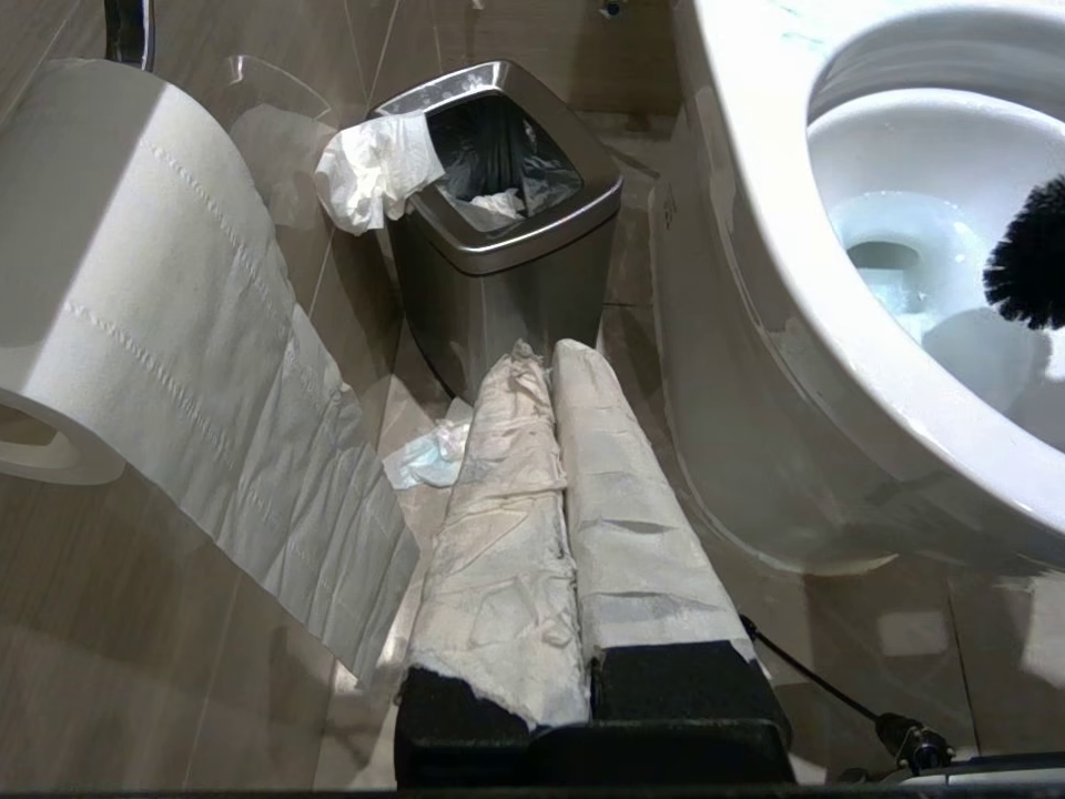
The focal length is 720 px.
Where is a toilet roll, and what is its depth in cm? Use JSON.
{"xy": [90, 303], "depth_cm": 17.6}
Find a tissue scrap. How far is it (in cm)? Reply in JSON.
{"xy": [381, 164], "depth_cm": 64.5}
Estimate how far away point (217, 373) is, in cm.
22.5
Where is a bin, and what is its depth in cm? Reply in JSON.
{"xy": [499, 273], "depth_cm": 63.4}
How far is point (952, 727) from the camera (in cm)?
66.7
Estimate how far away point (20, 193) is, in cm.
18.1
